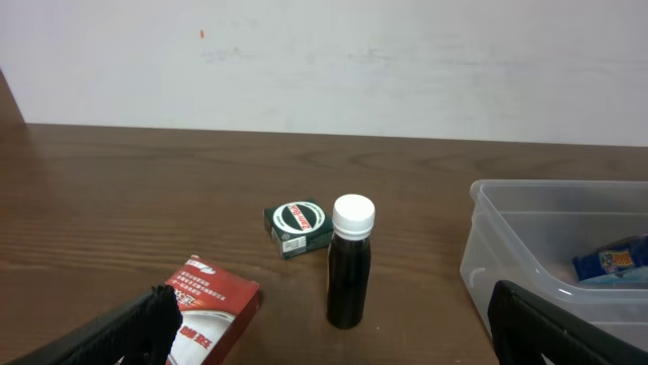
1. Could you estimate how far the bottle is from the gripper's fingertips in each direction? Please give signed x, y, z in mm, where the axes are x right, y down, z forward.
[21, -14, 134]
